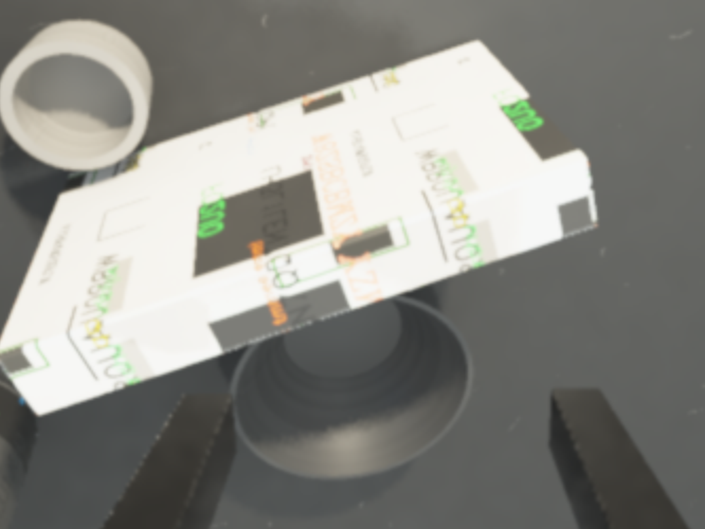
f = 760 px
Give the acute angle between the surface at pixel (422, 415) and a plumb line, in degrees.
Roughly 27 deg
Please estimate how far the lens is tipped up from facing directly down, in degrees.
Roughly 35 deg
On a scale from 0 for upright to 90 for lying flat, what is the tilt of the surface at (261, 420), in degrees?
Roughly 27 deg
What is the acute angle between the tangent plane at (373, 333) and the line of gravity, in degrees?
Roughly 90 deg
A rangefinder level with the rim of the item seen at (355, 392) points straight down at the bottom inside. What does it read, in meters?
Roughly 0.032 m
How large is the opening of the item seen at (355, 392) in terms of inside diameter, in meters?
Roughly 0.080 m
